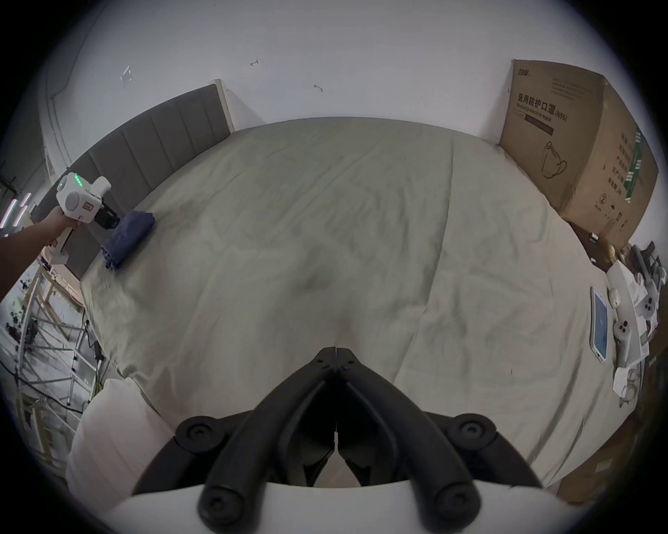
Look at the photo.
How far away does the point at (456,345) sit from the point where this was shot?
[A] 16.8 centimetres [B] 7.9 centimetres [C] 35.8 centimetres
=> [A] 16.8 centimetres
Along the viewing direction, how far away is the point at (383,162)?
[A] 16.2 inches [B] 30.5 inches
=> [A] 16.2 inches
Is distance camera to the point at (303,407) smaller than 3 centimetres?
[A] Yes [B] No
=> [B] No
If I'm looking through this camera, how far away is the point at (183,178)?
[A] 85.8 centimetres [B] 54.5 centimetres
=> [B] 54.5 centimetres
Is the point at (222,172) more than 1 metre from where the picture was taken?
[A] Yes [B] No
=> [B] No
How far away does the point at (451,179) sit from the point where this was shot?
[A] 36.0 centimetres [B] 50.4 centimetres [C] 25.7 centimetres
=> [A] 36.0 centimetres
